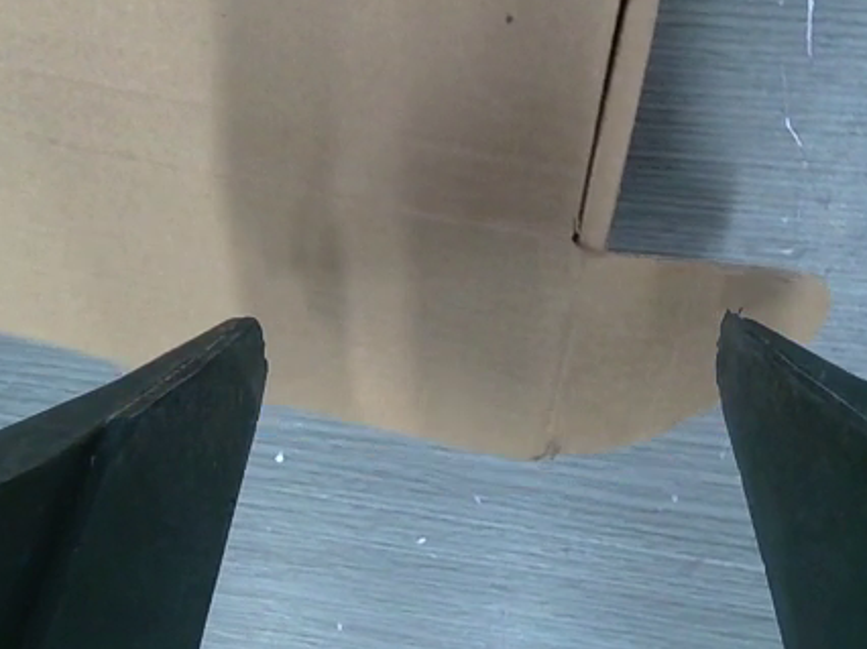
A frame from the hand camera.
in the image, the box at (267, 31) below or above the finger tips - Above.
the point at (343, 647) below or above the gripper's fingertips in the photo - Below.
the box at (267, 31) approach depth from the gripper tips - 3.8 cm.
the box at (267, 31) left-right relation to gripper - Left.
